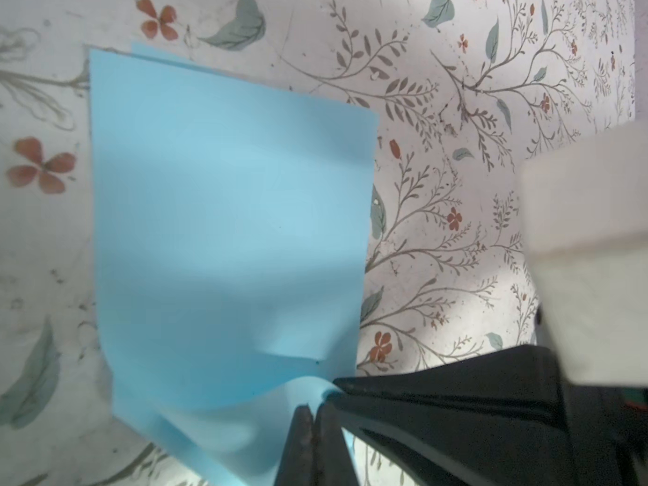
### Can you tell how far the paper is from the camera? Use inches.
Approximately 4.4 in.

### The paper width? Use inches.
Around 4.1 in across.

